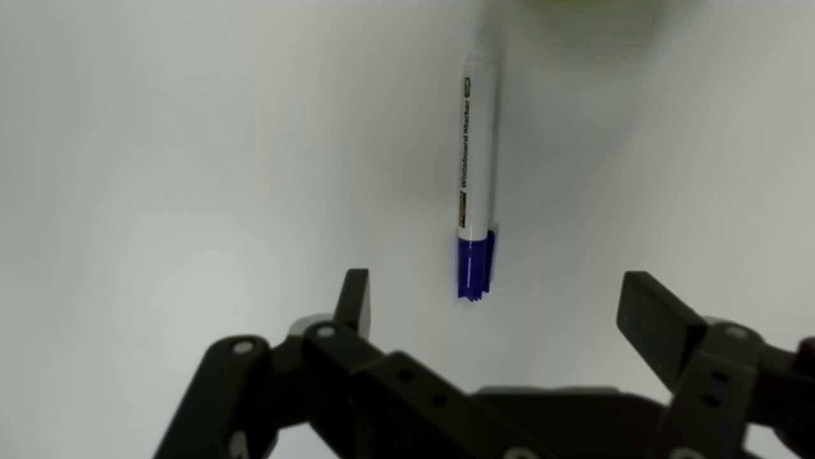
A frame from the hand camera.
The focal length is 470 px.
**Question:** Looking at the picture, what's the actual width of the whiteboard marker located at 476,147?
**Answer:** 1.6 centimetres.

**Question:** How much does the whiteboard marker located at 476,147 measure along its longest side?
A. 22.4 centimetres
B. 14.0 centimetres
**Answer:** B

